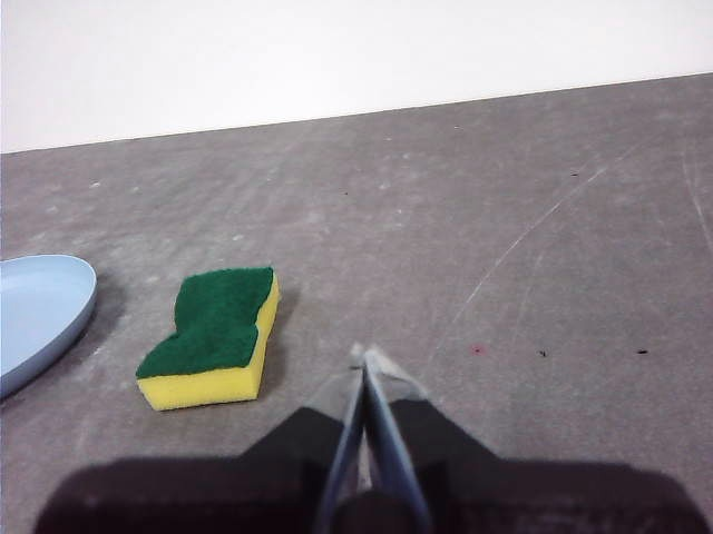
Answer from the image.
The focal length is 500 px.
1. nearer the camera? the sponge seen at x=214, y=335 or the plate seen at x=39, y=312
the sponge
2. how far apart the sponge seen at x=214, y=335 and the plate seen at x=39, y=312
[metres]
0.204 m
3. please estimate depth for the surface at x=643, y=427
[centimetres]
24.7 cm
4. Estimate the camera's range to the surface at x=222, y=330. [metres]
0.311 m
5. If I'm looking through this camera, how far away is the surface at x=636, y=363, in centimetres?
28.1 cm
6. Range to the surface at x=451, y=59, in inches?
28.3 in
